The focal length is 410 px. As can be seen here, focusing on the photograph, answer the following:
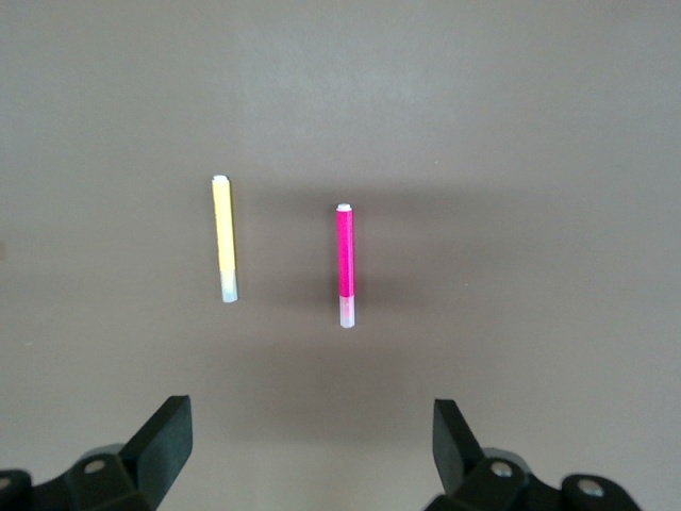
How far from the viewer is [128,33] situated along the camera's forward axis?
14.89 inches

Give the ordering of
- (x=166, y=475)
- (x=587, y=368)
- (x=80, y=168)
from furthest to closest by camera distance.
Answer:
(x=587, y=368) > (x=80, y=168) > (x=166, y=475)

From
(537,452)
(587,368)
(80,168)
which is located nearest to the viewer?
(80,168)

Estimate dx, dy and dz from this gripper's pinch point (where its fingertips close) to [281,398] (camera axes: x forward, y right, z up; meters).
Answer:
(0.319, -0.062, -0.107)

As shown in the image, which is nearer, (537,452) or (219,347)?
(219,347)

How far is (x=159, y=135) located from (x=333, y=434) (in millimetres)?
386

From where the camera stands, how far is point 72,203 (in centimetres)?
42.3

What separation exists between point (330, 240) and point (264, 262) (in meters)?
0.07

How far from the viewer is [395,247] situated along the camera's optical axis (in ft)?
1.41

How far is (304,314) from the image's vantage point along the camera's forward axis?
45.3cm

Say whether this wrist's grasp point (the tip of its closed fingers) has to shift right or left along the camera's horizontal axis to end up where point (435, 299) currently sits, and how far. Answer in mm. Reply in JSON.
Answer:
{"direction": "right", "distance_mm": 111}

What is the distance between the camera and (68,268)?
44.3 cm

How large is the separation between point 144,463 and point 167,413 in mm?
18

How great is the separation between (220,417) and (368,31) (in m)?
0.45

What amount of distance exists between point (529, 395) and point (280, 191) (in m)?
0.37

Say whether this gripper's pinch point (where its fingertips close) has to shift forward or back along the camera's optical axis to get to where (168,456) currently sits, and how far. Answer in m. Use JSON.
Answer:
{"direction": "back", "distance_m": 0.033}

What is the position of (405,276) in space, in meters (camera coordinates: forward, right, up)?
(0.439, 0.067, -0.020)

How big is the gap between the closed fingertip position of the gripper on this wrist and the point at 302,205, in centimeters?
28.1

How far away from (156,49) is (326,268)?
0.27m

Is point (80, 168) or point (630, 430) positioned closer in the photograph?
point (80, 168)

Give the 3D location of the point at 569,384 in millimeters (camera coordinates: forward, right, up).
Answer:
(471, 261, -147)

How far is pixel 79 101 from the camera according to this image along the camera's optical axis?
0.40 meters

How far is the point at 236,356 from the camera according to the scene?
46.9 centimetres

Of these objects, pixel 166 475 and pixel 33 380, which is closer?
pixel 166 475

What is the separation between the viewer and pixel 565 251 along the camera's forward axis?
0.43 meters

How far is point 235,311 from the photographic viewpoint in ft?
1.49

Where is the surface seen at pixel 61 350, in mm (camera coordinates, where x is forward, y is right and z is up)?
(471, -326, -108)
